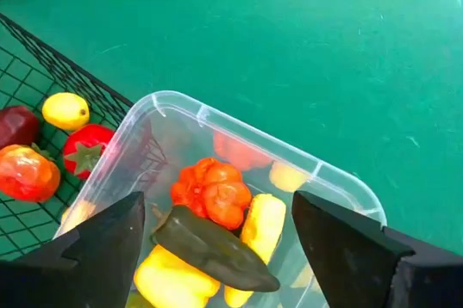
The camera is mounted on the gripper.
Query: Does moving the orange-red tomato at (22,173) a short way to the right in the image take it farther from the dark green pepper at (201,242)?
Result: no
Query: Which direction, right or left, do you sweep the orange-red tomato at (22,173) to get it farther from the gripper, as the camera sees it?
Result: left
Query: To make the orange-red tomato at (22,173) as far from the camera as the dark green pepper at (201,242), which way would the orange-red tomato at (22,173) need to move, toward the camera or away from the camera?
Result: toward the camera
